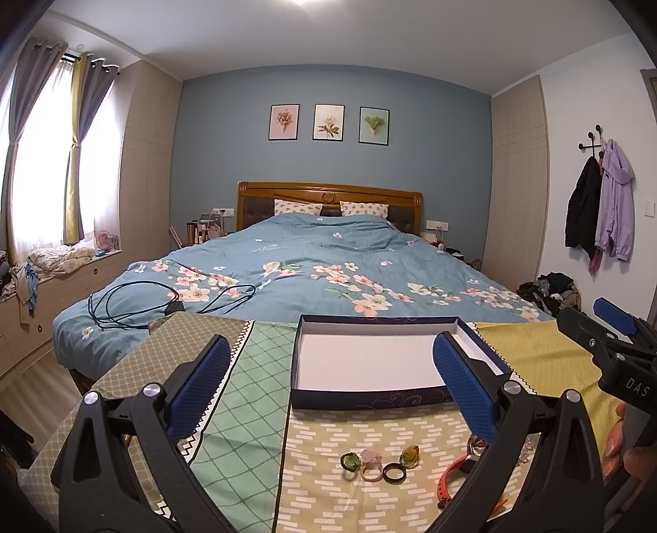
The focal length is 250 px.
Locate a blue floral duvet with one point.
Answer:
(329,270)

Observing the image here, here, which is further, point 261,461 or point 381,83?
point 381,83

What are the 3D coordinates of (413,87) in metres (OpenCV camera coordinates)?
(0.880, -1.896, 2.112)

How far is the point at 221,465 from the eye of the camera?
15.7 cm

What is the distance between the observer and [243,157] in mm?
2341

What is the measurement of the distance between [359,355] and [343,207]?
6.620 feet

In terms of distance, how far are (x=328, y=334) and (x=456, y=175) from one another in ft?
8.393

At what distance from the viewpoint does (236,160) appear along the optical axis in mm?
2349

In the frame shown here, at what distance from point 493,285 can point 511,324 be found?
700 mm

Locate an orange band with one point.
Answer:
(450, 480)

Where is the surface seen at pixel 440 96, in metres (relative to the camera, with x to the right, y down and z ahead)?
(1.187, -1.834, 2.118)

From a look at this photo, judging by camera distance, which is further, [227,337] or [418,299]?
[418,299]

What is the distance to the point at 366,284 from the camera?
0.880m

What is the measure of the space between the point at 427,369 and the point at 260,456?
258 millimetres

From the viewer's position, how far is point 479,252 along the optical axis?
2.528 m

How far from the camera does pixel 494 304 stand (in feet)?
2.631

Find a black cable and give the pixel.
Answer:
(136, 303)

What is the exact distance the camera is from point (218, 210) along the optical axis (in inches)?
97.30

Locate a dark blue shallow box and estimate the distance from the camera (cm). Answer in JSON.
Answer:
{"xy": [370, 399], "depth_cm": 25.0}

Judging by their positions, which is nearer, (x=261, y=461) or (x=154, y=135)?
(x=261, y=461)

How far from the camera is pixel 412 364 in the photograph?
1.127 ft
